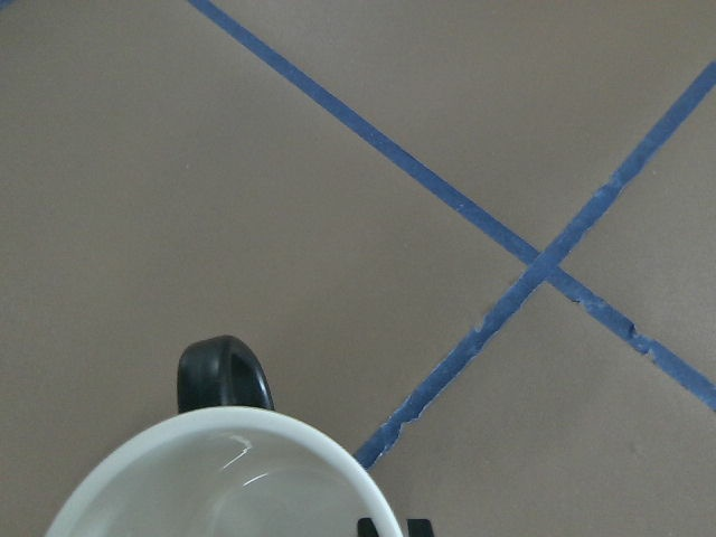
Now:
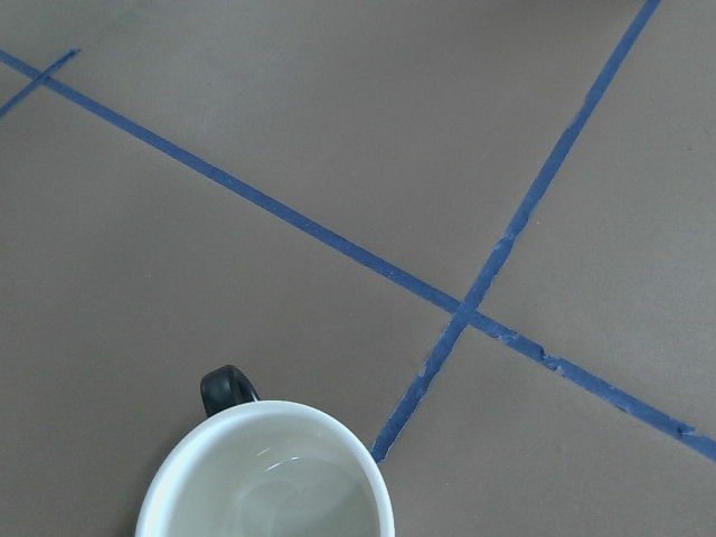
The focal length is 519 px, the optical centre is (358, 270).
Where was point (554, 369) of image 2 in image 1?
[643, 353]
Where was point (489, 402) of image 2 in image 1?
[555, 376]
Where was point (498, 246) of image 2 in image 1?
[599, 193]
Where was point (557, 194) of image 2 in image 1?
[686, 141]
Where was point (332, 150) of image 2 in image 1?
[416, 51]
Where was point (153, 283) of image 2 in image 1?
[189, 175]
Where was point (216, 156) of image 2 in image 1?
[280, 41]
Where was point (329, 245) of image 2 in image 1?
[393, 162]
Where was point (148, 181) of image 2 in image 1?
[200, 61]
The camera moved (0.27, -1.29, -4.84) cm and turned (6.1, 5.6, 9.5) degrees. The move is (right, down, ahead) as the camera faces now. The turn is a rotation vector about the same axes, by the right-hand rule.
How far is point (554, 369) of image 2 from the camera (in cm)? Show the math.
Same point in image 1: (643, 353)
Lens distortion: small
With the camera's turn undone = (643, 353) rotated by (-6.1, -5.6, -9.5) degrees = (598, 362)
Disparity in x = 598 - 554 = 44 px
Pixels from centre = 598 - 358 = 240 px
Depth = (focal length * move right - pixels from centre * move ahead) / disparity = (519 * 0.27 - 240 * (-4.84)) / 44 = (140.13 - (-1161.6)) / 44 = 1301.73 / 44 = 29.6 cm
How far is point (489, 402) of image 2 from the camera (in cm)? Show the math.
Same point in image 1: (555, 376)
Lens distortion: small
With the camera's turn undone = (555, 376) rotated by (-6.1, -5.6, -9.5) degrees = (522, 400)
Disparity in x = 522 - 489 = 33 px
Pixels from centre = 522 - 358 = 164 px
Depth = (focal length * move right - pixels from centre * move ahead) / disparity = (519 * 0.27 - 164 * (-4.84)) / 33 = (140.13 - (-793.76)) / 33 = 933.89 / 33 = 28.3 cm
